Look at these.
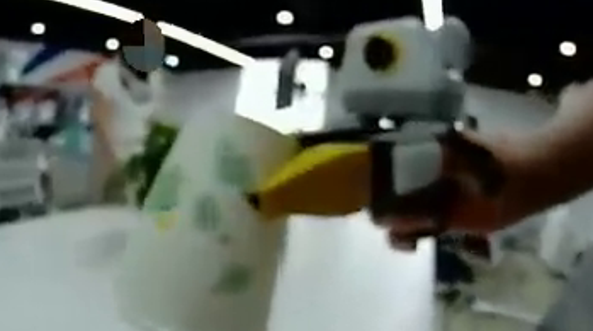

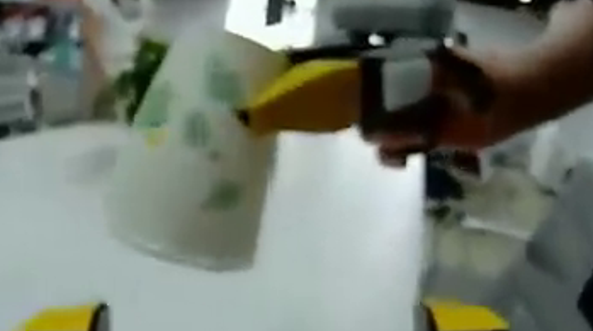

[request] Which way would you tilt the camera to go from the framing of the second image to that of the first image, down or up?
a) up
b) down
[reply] a
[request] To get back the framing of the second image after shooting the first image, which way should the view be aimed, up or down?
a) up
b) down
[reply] b
